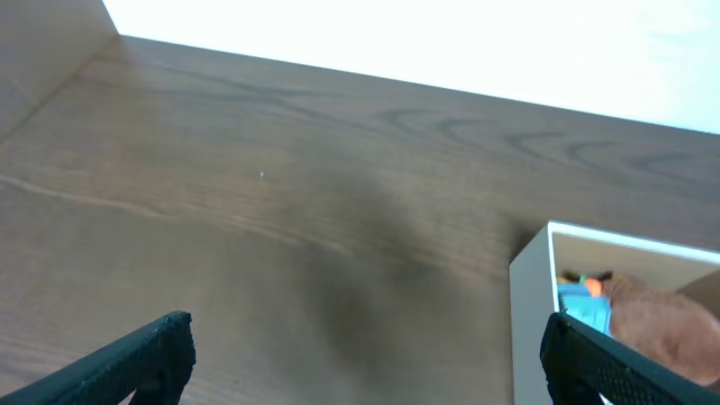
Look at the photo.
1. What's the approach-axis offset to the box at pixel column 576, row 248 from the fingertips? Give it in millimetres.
247 mm.
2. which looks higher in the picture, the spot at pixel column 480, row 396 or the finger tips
The finger tips.
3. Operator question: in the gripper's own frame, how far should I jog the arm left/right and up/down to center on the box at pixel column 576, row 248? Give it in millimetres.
221 mm right and 135 mm down.
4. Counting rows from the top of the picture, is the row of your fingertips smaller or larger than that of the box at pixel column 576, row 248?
Larger.
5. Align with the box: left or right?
Right.
